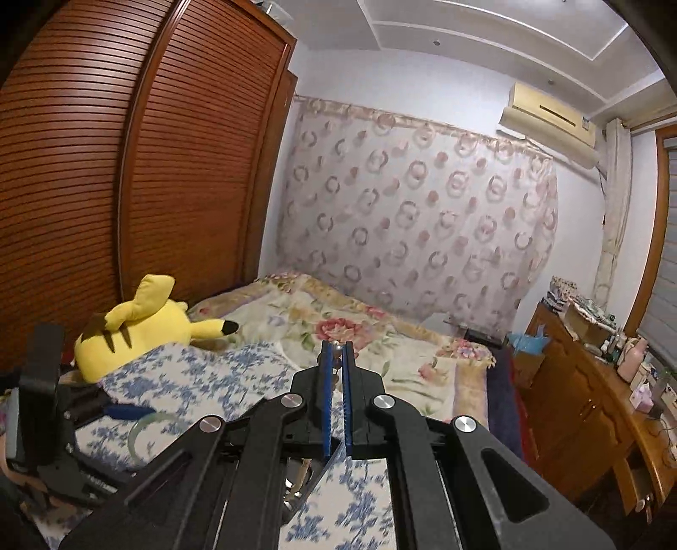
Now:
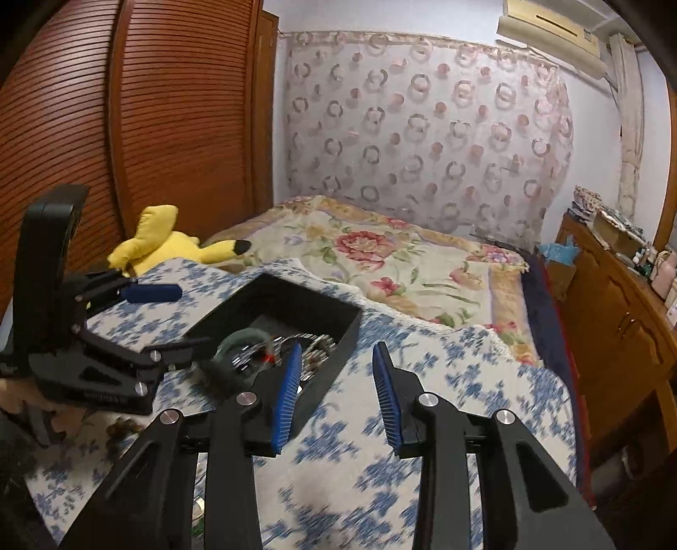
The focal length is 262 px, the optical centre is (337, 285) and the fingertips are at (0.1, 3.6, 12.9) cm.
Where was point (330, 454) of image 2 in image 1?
[311, 537]
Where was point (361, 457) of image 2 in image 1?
[333, 539]
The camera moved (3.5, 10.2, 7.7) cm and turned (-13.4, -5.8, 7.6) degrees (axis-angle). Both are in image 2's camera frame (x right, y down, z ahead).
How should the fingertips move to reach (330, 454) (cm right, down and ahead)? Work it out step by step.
Match in image 1: (311, 537)
Lens distortion: too large to triangulate
Depth ≈ 18.6 cm
Right of the camera ≈ -0.5 cm
Down from the camera ≈ 14.2 cm
From the fingertips = (right, down, depth) - fingertips = (-0.5, 14.2, 18.6) - (0.1, 3.6, 12.9) = (-0.6, 10.6, 5.7) cm
Between the fingers? no
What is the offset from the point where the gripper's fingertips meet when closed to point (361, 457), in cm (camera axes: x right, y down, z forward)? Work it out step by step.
Match in image 1: (333, 539)
Lens distortion: too large to triangulate
Depth ≈ 18.4 cm
Right of the camera ≈ 2.1 cm
Down from the camera ≈ 14.4 cm
From the fingertips = (right, down, depth) - fingertips = (2.1, 14.4, 18.4) - (0.1, 3.6, 12.9) = (2.0, 10.8, 5.5) cm
Between the fingers? no
